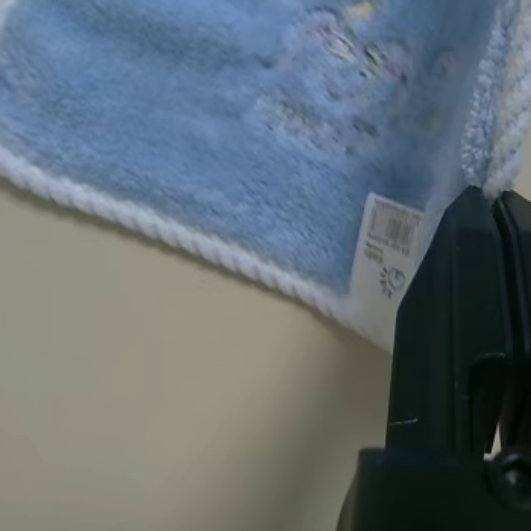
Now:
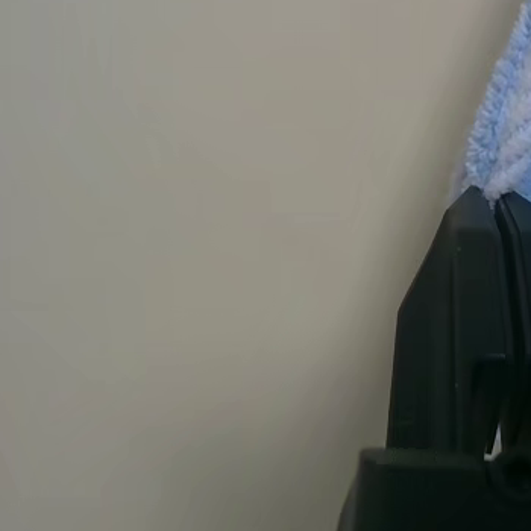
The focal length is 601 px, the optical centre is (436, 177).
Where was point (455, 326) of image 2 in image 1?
on the gripper
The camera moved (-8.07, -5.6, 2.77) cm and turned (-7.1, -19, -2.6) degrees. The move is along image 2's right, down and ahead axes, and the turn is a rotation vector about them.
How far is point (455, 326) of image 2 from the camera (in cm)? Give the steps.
In image 1: it moves with the camera, so can't triangulate
Estimated depth ≈ 8.4 cm
